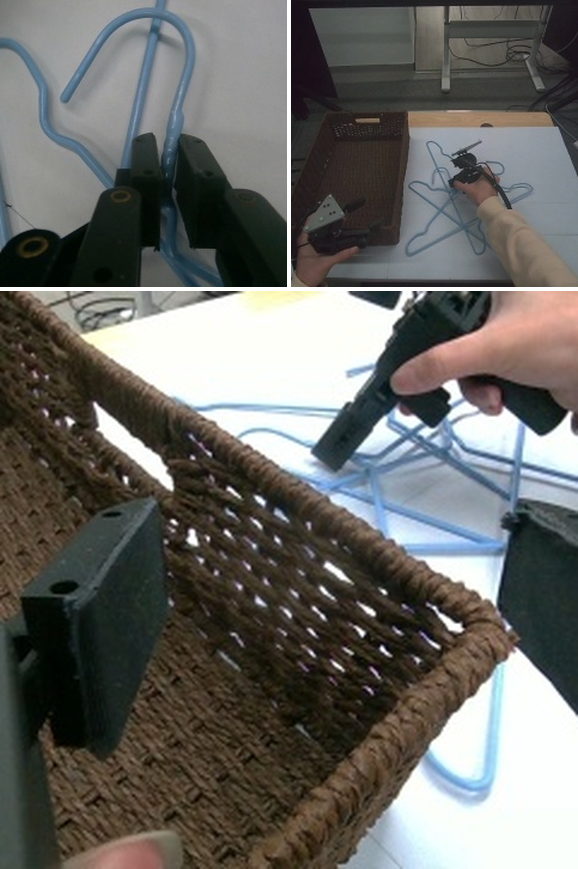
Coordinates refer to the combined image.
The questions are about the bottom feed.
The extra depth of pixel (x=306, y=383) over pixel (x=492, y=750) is 22 cm.
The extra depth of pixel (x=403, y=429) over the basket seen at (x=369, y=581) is 25 cm.
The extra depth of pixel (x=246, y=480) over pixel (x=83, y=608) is 11 cm.
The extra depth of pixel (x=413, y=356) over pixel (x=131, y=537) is 20 cm.
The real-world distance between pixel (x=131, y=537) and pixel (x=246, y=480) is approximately 10 cm.
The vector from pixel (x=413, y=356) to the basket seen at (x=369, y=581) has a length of 19 cm.
